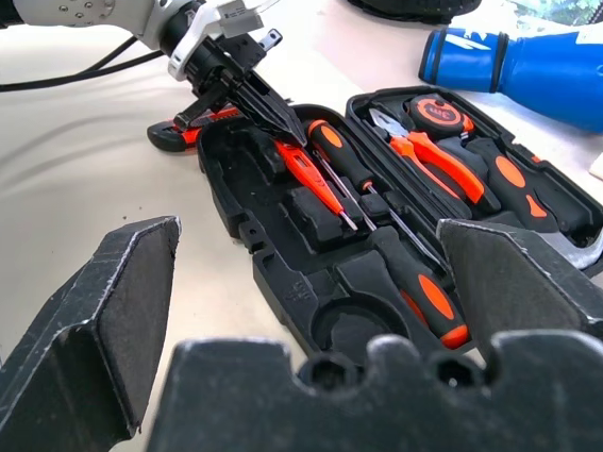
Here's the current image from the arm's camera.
pixel 513,124-pixel 520,295 closer to camera: Pixel 520,295
pixel 484,72-pixel 10,258 closer to camera: Pixel 10,258
pixel 215,34-pixel 559,296 closer to camera: Pixel 559,296
